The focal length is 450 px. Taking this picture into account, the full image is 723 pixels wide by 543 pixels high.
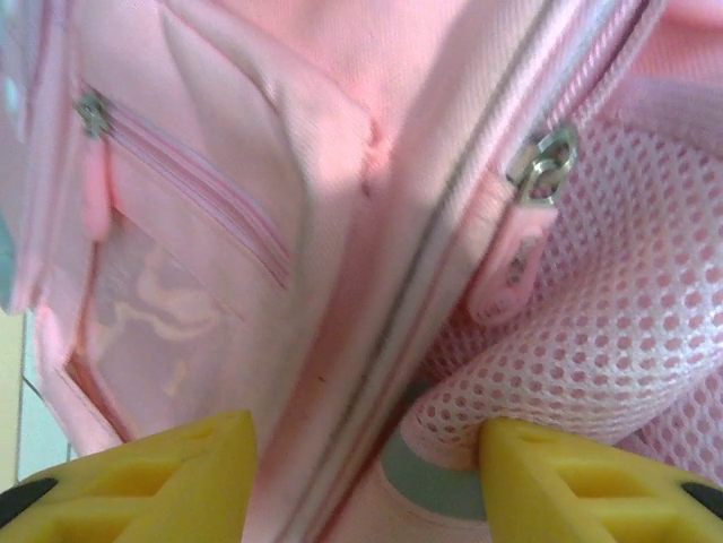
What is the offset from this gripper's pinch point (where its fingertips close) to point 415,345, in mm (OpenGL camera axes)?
(10, 19, -1)

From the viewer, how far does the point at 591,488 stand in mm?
72

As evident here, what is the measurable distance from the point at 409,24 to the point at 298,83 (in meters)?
0.024

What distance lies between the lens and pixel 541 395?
3.14 inches

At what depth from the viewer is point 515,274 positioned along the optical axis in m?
0.089

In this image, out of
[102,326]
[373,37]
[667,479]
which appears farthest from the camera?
[102,326]

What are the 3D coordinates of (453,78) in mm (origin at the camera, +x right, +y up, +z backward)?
(17, 36, -81)

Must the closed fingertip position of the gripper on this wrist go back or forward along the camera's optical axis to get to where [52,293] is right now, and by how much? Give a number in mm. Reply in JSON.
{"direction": "forward", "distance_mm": 92}

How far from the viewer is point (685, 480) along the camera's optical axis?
0.066m

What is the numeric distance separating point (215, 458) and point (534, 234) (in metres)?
0.069

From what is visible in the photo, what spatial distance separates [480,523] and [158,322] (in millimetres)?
116

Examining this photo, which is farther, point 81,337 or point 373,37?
point 81,337

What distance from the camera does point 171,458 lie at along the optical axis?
72mm

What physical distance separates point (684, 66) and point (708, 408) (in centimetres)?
6.0

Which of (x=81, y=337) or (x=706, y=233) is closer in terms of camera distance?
(x=706, y=233)

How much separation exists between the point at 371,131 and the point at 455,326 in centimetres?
4.5

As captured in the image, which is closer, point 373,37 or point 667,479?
point 667,479

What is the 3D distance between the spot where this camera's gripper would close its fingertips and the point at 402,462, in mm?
11

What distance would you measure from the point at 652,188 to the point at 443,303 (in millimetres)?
43

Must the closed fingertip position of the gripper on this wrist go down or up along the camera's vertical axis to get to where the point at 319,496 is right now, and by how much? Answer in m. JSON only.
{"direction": "down", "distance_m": 0.021}

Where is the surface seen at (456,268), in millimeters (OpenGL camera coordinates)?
(19, 1, -88)

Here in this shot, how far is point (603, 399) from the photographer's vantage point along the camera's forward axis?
77mm

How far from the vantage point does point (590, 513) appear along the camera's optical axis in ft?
0.192

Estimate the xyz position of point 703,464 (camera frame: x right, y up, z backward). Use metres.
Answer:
(0.060, -0.033, -0.077)

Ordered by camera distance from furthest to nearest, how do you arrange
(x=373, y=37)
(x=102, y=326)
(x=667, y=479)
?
(x=102, y=326) > (x=373, y=37) > (x=667, y=479)

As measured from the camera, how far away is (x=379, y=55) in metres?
0.088

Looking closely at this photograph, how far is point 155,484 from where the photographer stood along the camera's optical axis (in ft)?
0.238
